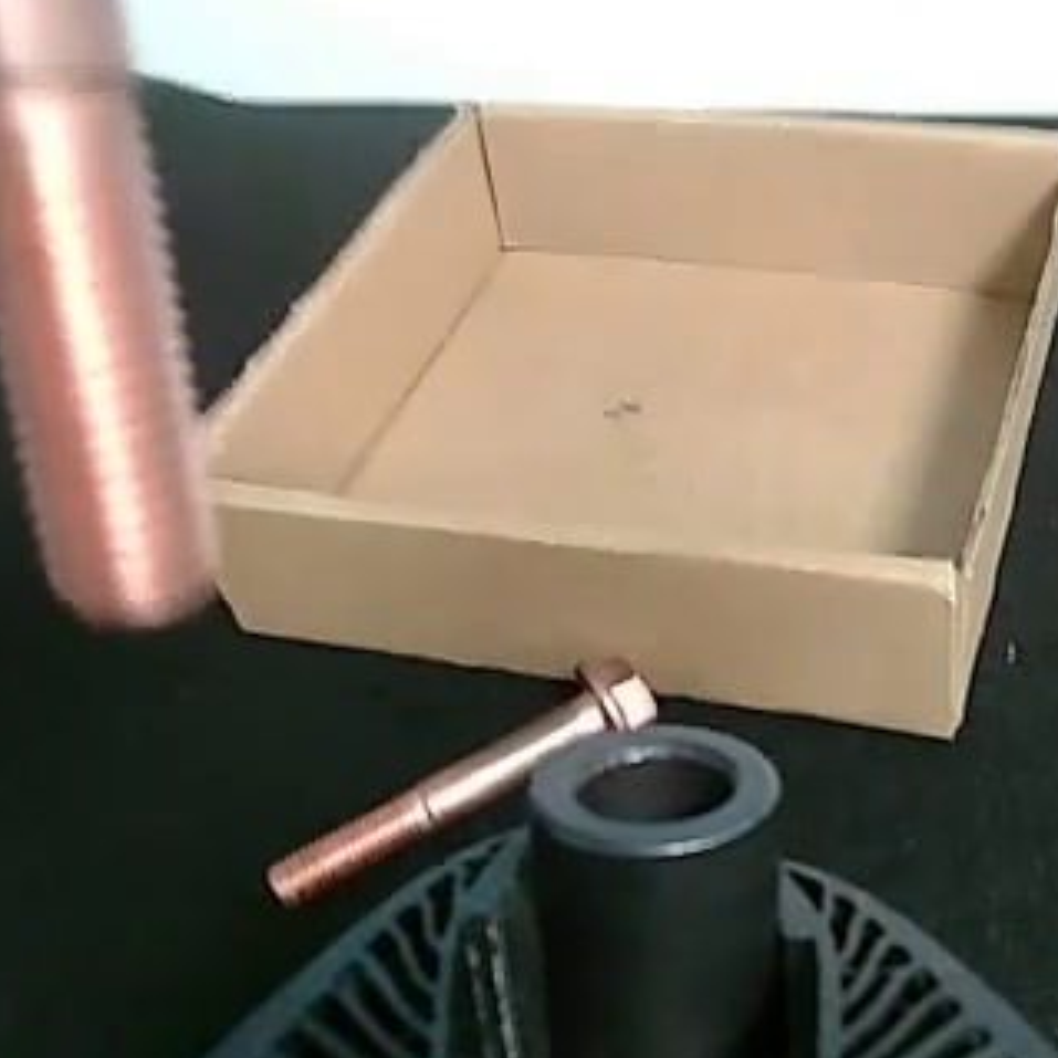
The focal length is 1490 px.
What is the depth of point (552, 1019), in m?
0.122
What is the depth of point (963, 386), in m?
0.358
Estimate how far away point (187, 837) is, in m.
0.284
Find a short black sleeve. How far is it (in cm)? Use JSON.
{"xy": [651, 1019], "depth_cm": 11.7}
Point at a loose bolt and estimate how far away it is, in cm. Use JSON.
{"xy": [449, 797], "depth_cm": 27.8}
